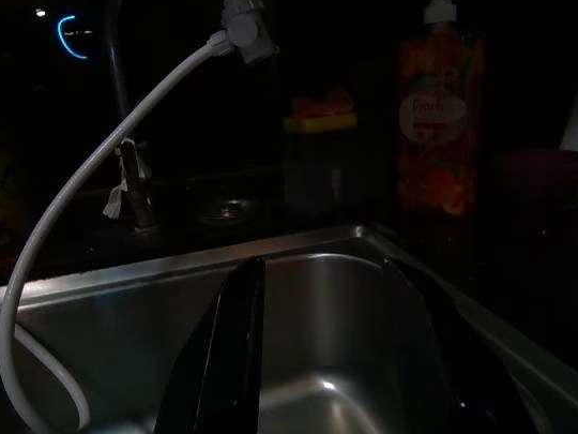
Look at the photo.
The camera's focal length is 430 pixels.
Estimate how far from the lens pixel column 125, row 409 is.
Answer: 47.9 cm.
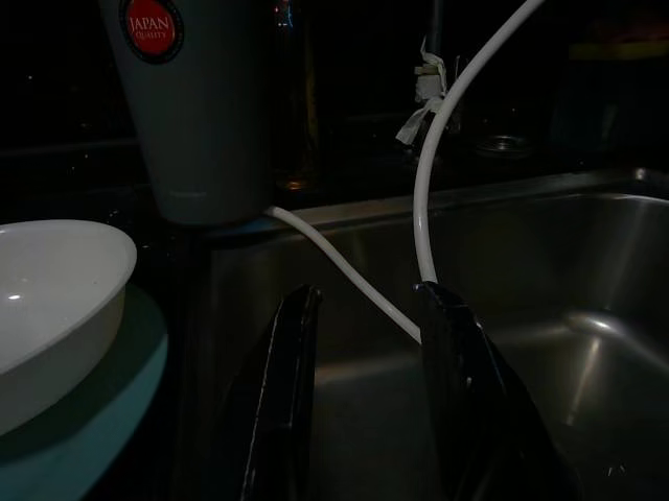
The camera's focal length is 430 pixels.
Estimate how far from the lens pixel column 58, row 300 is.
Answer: 25.0 cm.
